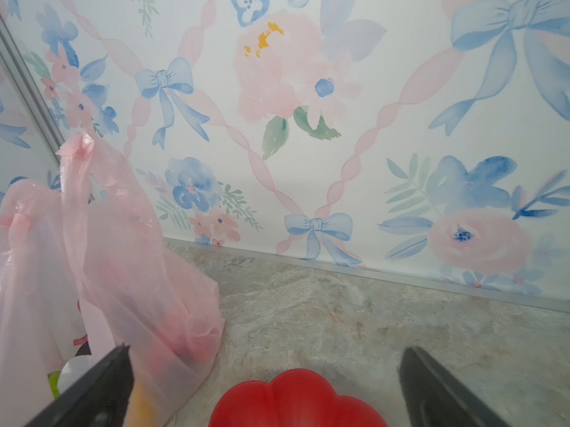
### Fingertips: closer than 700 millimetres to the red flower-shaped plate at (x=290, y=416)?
Yes

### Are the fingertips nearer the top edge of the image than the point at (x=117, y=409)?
Yes

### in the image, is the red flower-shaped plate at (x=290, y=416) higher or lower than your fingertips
Lower

